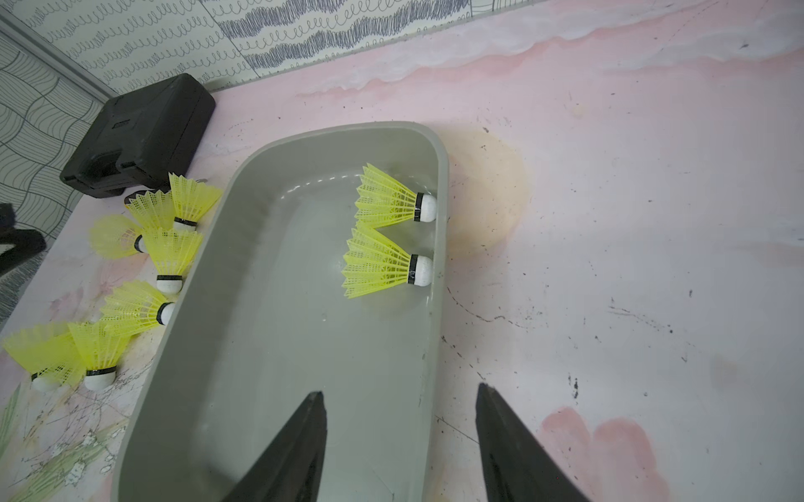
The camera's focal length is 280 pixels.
Q1. The shuttlecock at pixel x=389, y=204 less wide than 7 centimetres?
Options: No | Yes
A1. Yes

Q2. What would the shuttlecock at pixel x=389, y=204 measure tip to tip?
Options: 3.6 centimetres | 6.8 centimetres
A2. 6.8 centimetres

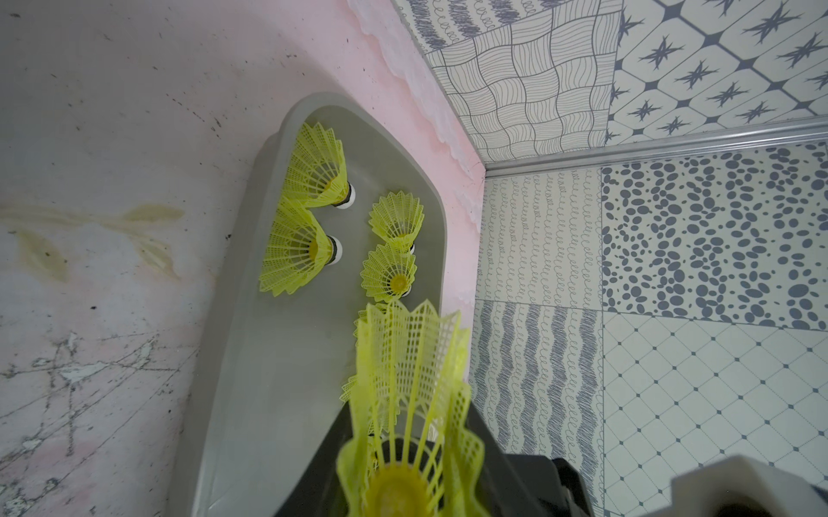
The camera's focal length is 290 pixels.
Q3. The neon yellow shuttlecock at pixel x=395, y=221 less wide than 4.1 centimetres?
Options: Yes | No
A3. No

